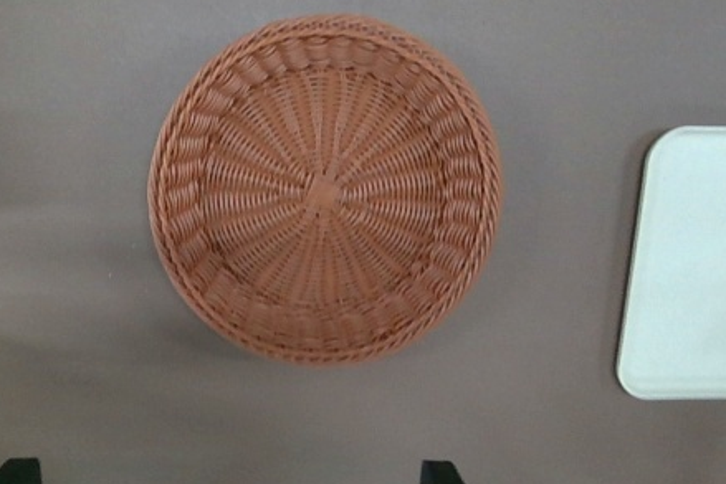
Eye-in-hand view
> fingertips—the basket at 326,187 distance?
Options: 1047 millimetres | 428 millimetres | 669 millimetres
428 millimetres
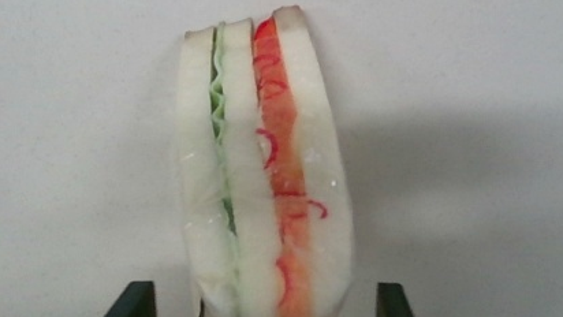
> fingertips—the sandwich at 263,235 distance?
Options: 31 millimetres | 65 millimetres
31 millimetres
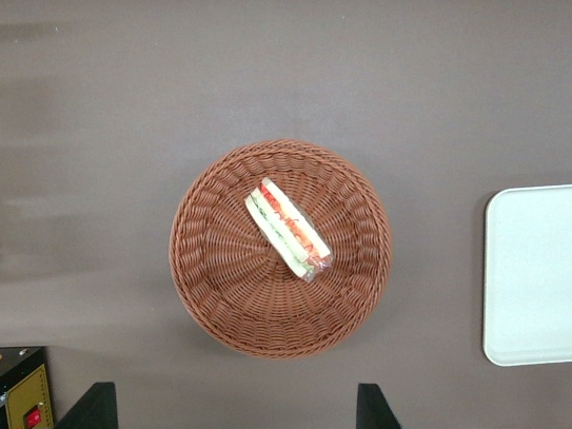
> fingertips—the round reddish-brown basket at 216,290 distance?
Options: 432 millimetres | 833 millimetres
432 millimetres
